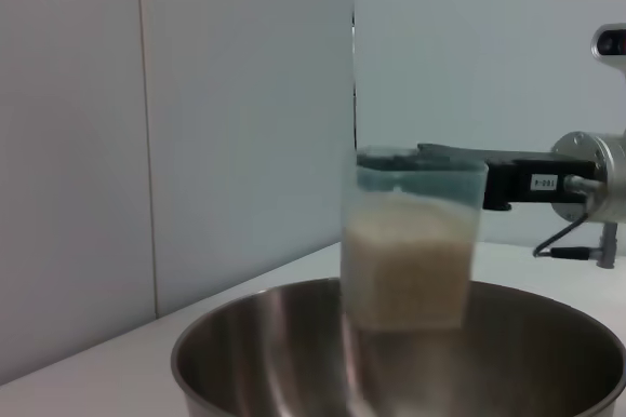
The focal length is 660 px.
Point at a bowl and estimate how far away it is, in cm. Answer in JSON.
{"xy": [250, 353], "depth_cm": 37.6}
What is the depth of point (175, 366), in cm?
29.5
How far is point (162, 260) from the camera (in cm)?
64.8
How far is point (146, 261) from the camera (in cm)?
63.0
